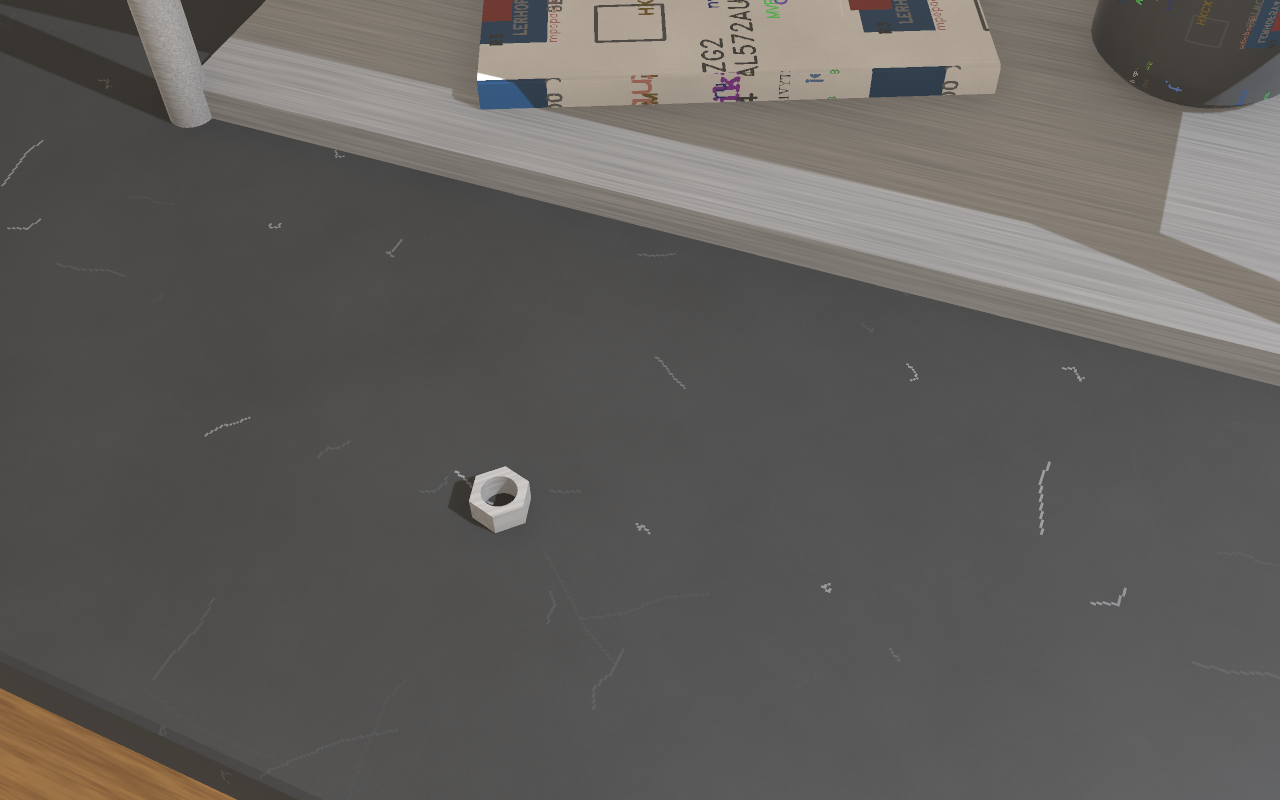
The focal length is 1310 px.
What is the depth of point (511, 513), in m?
0.380
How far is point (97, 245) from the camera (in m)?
0.466
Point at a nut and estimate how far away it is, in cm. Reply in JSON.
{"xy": [497, 486], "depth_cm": 39.1}
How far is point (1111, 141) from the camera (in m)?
0.473
